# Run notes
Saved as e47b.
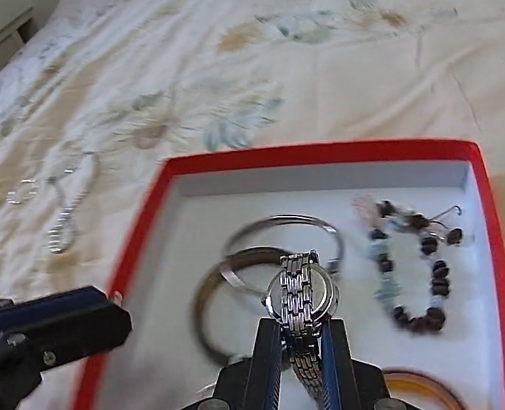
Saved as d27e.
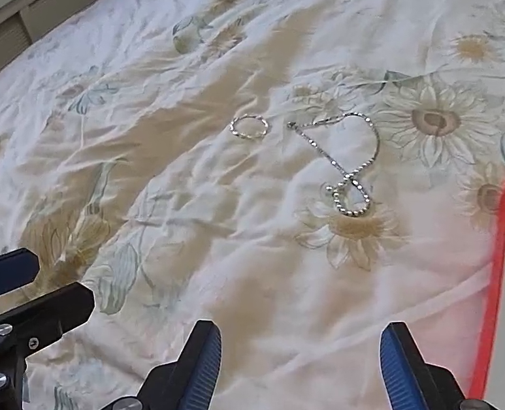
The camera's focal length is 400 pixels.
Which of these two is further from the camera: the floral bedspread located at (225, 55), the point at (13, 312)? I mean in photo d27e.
floral bedspread located at (225, 55)
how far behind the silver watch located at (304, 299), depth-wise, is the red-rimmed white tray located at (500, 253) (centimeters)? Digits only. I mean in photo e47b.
4.0
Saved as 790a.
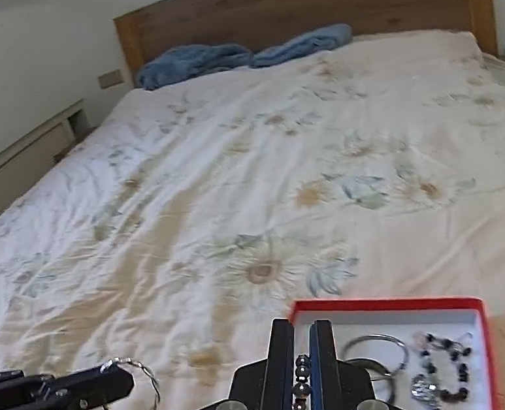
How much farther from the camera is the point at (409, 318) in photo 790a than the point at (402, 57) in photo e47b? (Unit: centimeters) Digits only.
5.8
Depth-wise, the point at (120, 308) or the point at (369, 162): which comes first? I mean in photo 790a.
point at (120, 308)
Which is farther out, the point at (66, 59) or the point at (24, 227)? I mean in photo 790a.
point at (66, 59)
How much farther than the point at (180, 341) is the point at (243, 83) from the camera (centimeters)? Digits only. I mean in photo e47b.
17.2
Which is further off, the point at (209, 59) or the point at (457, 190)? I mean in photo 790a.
point at (209, 59)
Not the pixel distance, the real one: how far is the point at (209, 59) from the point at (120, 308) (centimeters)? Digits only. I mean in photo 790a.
131.2
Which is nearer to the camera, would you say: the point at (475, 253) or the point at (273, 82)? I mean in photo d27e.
point at (475, 253)
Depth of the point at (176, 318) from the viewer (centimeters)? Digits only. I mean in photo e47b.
23.5
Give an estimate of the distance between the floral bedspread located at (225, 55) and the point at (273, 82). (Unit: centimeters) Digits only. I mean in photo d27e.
8.1
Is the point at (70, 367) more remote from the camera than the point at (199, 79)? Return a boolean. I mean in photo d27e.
false
